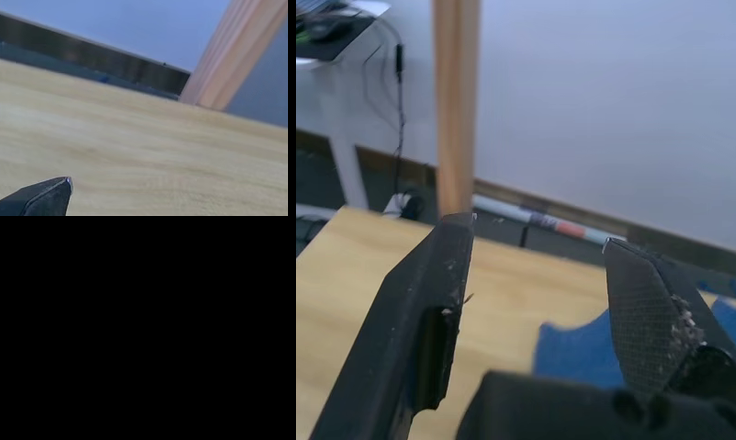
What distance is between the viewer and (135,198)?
0.615 ft

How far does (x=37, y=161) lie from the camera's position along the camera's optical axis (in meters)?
0.193

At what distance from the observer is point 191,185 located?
0.653 ft

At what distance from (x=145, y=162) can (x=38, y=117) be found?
6.6cm

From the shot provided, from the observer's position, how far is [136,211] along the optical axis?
0.182 meters

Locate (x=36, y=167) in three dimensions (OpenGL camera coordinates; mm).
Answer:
(-55, -31, -191)

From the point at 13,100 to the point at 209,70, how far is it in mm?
132

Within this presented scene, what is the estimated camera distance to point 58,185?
9.4 cm

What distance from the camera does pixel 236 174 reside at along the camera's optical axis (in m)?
0.212

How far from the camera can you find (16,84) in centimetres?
22.8

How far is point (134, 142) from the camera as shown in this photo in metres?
0.216

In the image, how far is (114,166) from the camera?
0.658 feet

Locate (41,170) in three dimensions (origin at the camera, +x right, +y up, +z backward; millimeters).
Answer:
(-52, -32, -190)

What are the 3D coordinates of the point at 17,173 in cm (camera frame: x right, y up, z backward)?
(-6.3, -3.3, -18.6)

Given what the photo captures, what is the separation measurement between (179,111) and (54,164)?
0.090 m

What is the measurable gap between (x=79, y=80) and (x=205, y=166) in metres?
0.098

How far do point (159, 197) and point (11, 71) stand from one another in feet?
0.396

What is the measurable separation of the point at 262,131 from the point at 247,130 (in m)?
0.011
